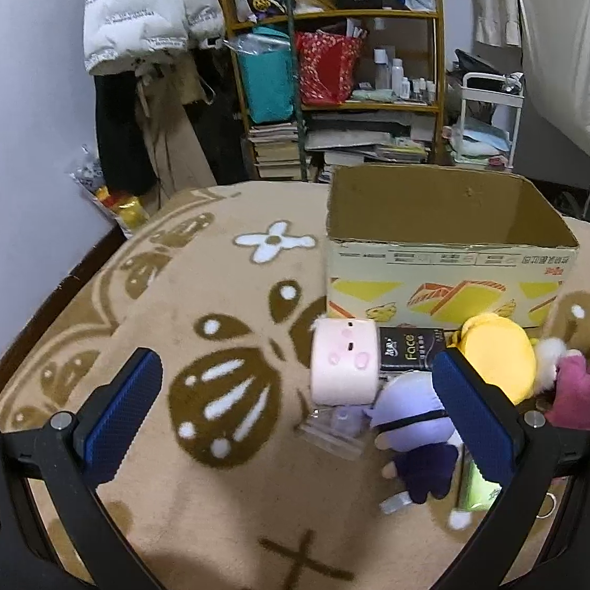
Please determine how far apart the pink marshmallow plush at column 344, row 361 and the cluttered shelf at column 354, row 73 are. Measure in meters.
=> Best guess: 1.013m.
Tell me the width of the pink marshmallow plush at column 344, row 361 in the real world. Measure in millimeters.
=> Just about 53mm.
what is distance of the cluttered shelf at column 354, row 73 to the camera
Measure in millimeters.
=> It's 951mm away.
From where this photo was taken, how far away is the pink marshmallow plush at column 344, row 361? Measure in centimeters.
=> Approximately 23.2cm.
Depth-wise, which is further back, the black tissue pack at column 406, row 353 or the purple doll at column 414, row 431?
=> The black tissue pack is further.
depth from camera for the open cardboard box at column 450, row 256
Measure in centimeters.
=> Somewhere near 23.2cm.
